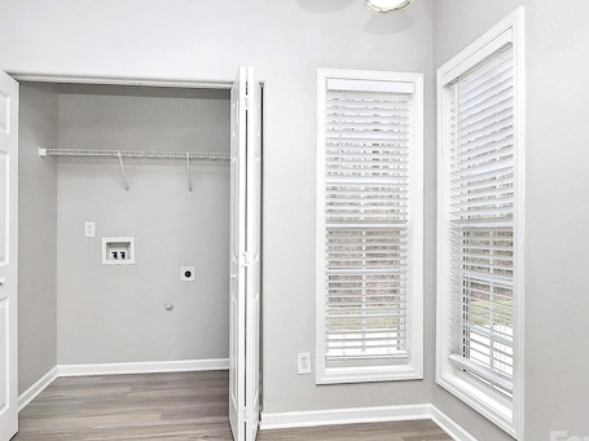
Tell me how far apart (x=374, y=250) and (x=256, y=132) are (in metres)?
1.06

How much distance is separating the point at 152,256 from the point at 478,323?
2.56 meters

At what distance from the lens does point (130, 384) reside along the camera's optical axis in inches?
129

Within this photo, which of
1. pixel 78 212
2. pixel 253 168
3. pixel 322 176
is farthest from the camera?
pixel 78 212

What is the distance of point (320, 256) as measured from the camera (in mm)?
2644

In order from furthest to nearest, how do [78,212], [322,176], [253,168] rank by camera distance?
[78,212] → [322,176] → [253,168]

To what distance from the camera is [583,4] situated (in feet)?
5.59

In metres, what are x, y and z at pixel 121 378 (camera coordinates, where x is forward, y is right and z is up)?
(3.43, -1.43, -1.30)

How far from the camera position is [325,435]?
2499 millimetres

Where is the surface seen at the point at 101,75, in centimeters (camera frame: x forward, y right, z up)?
(246, -112, 84)

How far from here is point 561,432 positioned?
5.80 feet

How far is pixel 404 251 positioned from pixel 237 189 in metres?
1.18

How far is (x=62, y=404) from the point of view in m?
2.86

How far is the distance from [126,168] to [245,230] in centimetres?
186

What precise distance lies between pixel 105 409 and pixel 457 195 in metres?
2.64

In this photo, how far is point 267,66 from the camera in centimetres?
262

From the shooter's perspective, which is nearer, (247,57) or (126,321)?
(247,57)

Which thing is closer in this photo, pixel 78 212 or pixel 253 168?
pixel 253 168

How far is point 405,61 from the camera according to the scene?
278 cm

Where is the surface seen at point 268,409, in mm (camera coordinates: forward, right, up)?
(2581, -159, -1146)

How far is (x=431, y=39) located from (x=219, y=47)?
1.34 meters

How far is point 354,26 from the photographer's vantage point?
8.92 ft

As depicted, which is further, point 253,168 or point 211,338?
point 211,338
